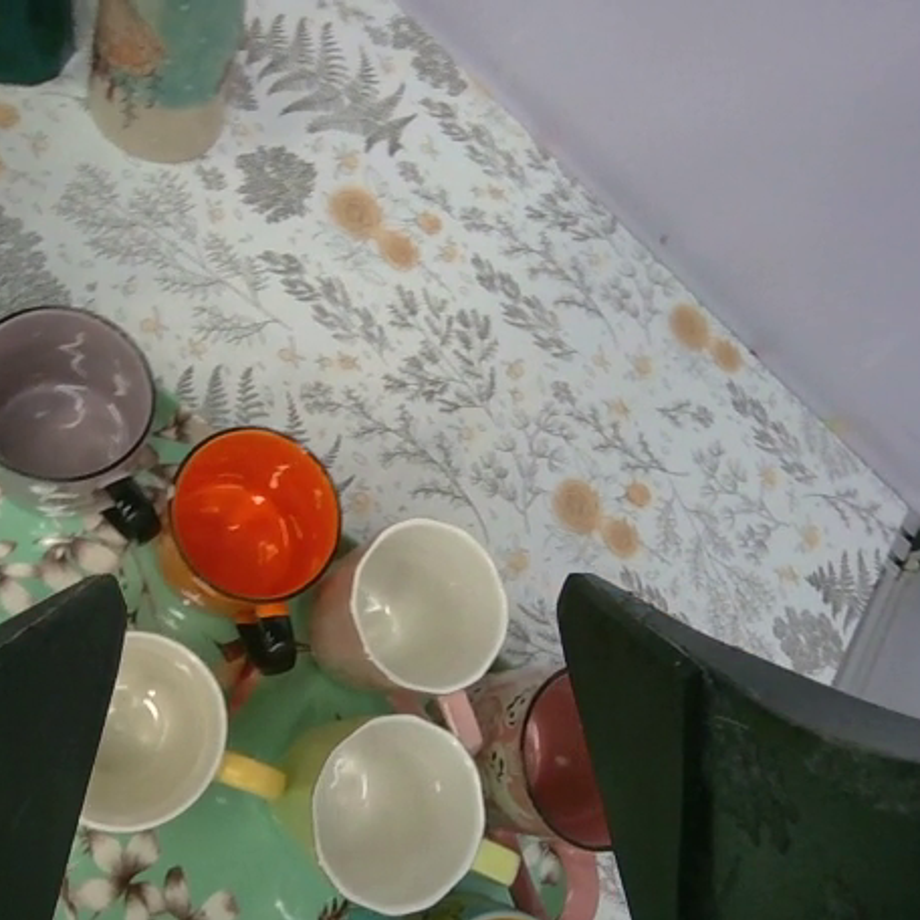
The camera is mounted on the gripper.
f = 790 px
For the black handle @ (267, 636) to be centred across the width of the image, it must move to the right.
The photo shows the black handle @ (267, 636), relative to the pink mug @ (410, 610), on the left.
